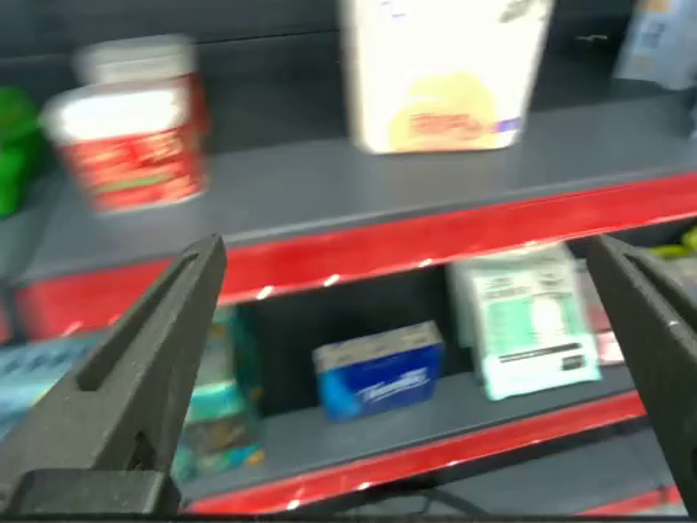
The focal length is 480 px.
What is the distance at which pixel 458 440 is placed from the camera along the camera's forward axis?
681mm

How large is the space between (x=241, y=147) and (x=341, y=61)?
205 millimetres

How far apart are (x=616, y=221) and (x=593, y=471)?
0.821m

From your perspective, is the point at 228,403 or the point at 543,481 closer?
the point at 228,403

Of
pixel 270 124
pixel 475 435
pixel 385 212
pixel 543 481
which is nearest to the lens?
pixel 385 212

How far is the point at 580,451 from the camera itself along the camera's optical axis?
102.4 cm

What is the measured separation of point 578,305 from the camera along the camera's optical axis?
72.6cm

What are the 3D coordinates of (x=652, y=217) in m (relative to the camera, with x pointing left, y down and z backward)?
(-0.279, -0.040, -0.415)

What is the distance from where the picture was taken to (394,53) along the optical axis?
0.389 m

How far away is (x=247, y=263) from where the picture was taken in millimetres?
377

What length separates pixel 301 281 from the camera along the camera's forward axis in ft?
1.287

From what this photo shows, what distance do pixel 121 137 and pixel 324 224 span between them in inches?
6.59

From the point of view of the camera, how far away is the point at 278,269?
0.384 m

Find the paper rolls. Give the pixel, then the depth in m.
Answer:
[445,73], 0.398 m

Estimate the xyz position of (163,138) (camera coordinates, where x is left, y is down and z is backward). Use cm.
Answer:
(14.2, -9.4, -37.2)

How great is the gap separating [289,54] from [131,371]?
0.565 m

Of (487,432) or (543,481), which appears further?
(543,481)

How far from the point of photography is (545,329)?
2.328ft
